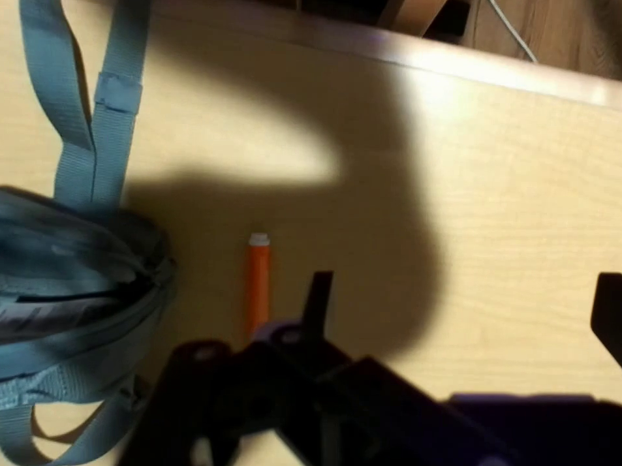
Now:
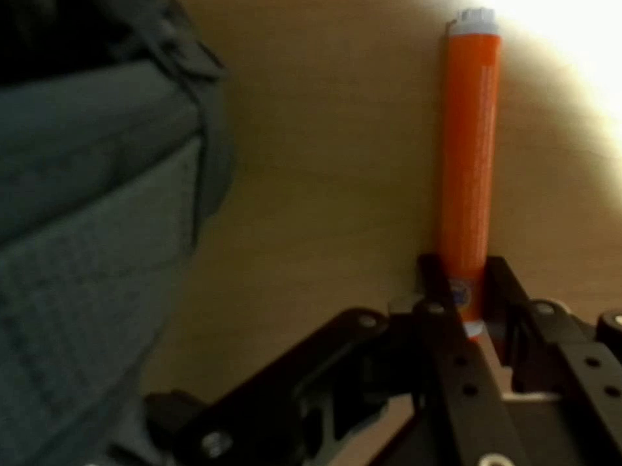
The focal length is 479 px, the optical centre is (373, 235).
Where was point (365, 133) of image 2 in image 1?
[221, 273]
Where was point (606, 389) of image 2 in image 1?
on the gripper
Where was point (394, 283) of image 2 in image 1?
[226, 338]
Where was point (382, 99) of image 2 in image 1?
[230, 261]
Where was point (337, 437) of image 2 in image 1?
on the gripper
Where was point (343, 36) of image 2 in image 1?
[216, 235]
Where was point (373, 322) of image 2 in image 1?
on the gripper
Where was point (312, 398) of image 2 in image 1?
on the gripper
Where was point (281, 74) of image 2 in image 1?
[188, 246]
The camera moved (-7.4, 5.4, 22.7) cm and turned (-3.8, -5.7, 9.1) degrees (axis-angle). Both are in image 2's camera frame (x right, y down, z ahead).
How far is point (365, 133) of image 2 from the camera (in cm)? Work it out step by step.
Match in image 1: (221, 273)
Lens distortion: small
Without the rotation = (221, 273) rotated by (3.8, 5.7, -9.1) degrees = (278, 260)
Parallax in y = 260 - 133 = 127 px
Pixels from centre = 260 - 235 = 25 px
Depth = (focal length * move down - pixels from centre * move ahead) / parallax = (479 * 5.4 - 25 * 22.7) / 127 = (2586.6 - 567.5) / 127 = 2019.1 / 127 = 15.9 cm
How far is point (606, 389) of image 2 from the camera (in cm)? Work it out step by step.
Match in image 1: it moves with the camera, so can't triangulate
Estimated depth ~ 9.0 cm
